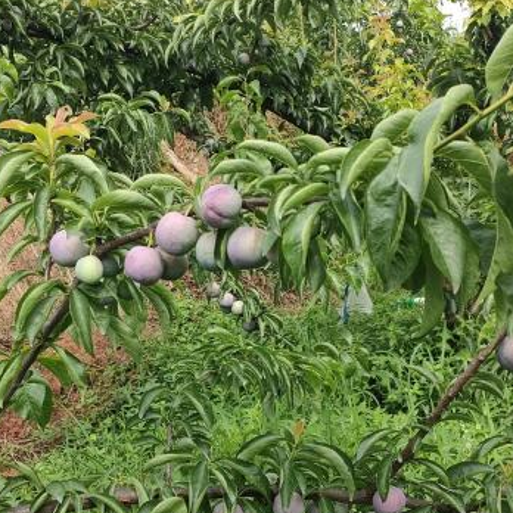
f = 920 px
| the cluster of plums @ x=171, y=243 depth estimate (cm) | 107 |
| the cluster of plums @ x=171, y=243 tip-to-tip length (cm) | 25 |
